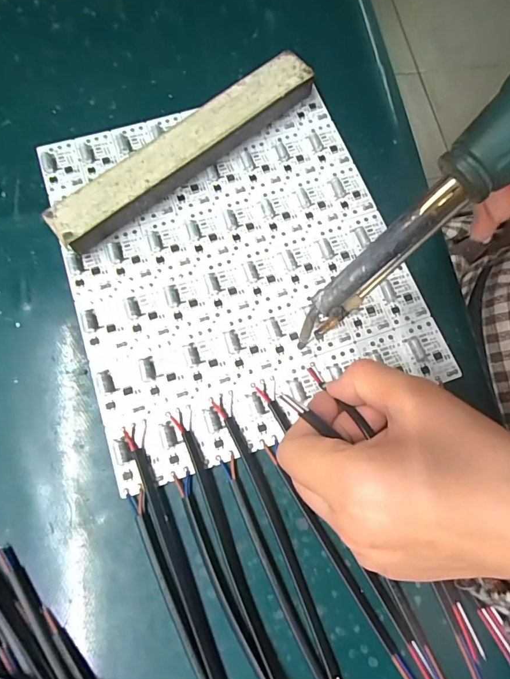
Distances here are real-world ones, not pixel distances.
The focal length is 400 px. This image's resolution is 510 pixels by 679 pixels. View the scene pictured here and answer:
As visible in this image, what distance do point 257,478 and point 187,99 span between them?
0.887 feet

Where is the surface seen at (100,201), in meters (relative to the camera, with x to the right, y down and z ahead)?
(-0.092, -0.083, 0.243)

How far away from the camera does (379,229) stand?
268mm

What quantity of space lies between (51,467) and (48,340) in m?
0.074

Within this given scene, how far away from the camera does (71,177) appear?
27.5 cm

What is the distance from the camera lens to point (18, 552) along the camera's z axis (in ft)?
0.681

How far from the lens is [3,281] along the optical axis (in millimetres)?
252

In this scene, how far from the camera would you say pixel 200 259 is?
26.0 centimetres

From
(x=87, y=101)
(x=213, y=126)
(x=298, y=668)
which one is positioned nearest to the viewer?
(x=298, y=668)

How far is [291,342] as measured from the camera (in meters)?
0.244

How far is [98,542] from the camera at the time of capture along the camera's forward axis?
210mm

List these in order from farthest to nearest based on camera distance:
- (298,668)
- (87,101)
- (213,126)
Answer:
(87,101)
(213,126)
(298,668)

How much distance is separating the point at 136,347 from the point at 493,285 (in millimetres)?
258

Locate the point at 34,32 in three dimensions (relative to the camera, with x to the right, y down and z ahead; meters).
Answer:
(-0.169, -0.235, 0.311)

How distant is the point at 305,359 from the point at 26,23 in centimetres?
33.7

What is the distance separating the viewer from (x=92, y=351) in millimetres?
239

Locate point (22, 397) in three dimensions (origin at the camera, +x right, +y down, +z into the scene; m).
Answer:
(-0.133, 0.033, 0.231)

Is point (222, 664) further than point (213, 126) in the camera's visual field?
No

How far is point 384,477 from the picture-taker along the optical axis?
155 mm

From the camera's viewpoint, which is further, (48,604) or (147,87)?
(147,87)

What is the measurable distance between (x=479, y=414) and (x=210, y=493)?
13.9 cm

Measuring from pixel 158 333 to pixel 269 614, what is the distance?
0.530 ft

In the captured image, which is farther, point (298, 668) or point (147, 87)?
point (147, 87)
